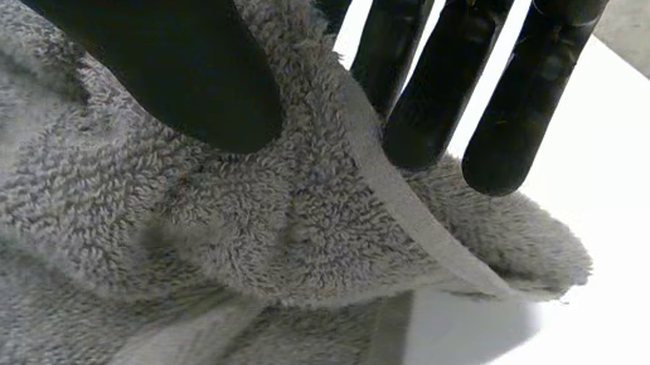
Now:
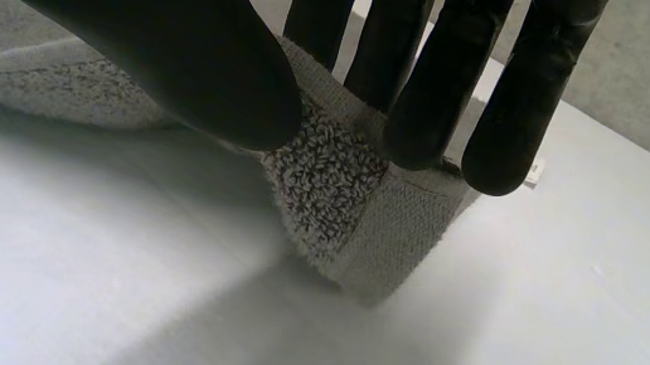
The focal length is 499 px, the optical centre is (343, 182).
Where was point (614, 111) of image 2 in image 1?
out of view
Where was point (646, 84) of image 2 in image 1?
out of view
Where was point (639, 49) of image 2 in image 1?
out of view
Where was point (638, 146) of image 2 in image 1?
out of view
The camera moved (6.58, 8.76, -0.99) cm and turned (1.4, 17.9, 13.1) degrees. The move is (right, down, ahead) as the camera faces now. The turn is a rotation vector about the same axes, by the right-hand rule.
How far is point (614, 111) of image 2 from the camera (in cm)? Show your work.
In image 1: out of view, so can't triangulate
Depth by eye ≈ 60.3 cm
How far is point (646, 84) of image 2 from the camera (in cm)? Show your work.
In image 1: out of view, so can't triangulate
Depth by eye ≈ 57.6 cm
